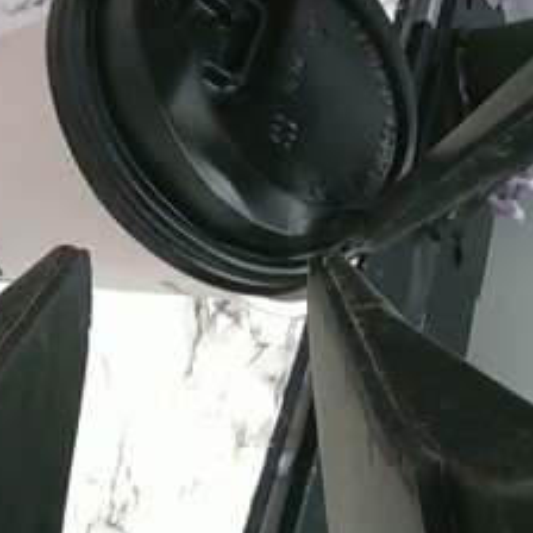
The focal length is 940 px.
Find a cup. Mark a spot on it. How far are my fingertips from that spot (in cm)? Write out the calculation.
Where the fingertips would meet: pixel (197, 271), depth ≈ 14.9 cm
Cup: pixel (208, 105), depth ≈ 17.6 cm
Forward = object depth − fingertip depth = 17.6 − 14.9 = 2.7 cm
Right of the fingertips ≈ 0.1 cm
Down from the fingertips ≈ -2.8 cm
Distance = √(forward² + right² + down²) = √(2.7² + 0.1² + (-2.8)²) = 3.9 cm
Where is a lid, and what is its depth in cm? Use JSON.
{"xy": [248, 70], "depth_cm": 18.7}
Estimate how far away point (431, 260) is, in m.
0.53
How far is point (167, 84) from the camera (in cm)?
17.2
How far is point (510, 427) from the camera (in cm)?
7.9
